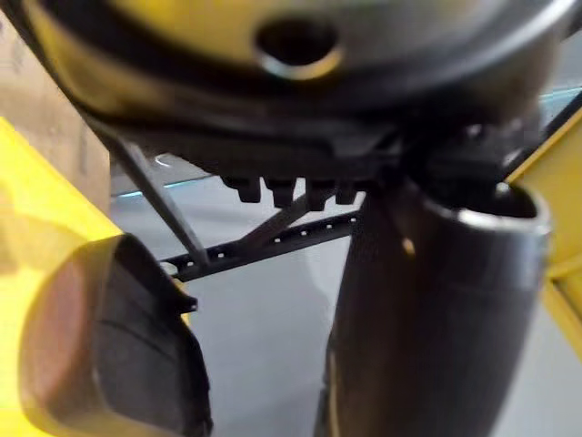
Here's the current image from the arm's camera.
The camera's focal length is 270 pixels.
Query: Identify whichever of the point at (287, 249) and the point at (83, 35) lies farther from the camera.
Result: The point at (287, 249).
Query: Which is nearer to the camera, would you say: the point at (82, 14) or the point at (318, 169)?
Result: The point at (82, 14).
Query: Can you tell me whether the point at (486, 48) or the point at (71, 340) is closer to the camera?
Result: The point at (486, 48).
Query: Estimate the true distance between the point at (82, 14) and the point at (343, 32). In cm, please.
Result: 4.0 cm.
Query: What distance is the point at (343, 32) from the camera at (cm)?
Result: 4.0 cm.
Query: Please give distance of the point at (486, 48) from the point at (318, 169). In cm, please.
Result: 3.6 cm.
